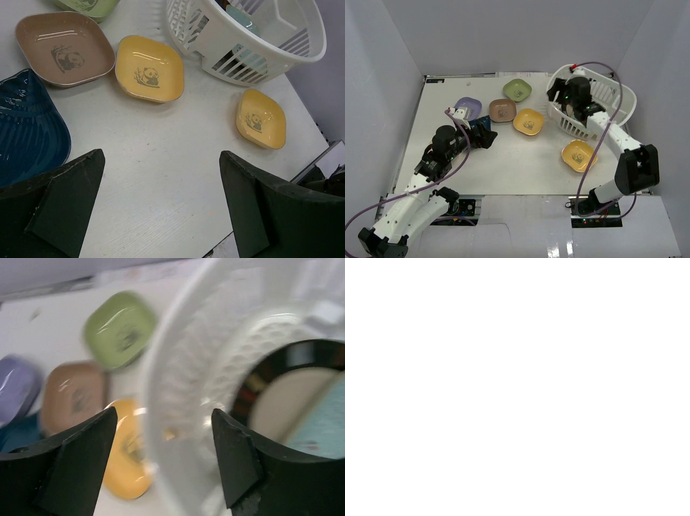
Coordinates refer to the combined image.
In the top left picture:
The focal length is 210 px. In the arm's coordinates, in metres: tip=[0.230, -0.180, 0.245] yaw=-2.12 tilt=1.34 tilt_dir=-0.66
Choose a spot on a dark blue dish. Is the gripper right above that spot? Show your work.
Dark blue dish: pixel (29, 135)
Spot straight below the gripper: (104, 195)
Gap right in the picture: about -0.121 m
Gap up in the picture: about 0.077 m
Picture right, in the arm's axes = (cos(yaw), sin(yaw)) = (cos(-2.12), sin(-2.12)) = (-0.522, -0.853)
Picture up, in the arm's axes = (-sin(yaw), cos(yaw)) = (0.853, -0.522)
Move = gap right * picture right + gap up * picture up = -0.121 * (-0.522, -0.853) + 0.077 * (0.853, -0.522) = (0.129, 0.063) m
Goal = tip + move = (0.230, -0.180) + (0.129, 0.063) = (0.359, -0.117) m
Length of the move = sqrt(0.129^2 + 0.063^2) = 0.144 m
Lined up (within 0.02 m)? 0.144 >= 0.02, so no
